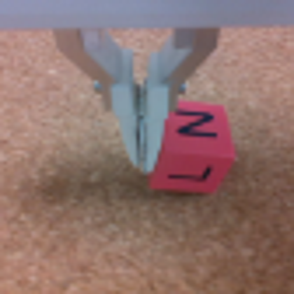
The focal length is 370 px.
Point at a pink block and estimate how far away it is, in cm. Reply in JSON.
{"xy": [197, 152], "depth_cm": 16.3}
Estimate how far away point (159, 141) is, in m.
0.233
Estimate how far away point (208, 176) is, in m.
0.175
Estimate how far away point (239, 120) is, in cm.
22.5
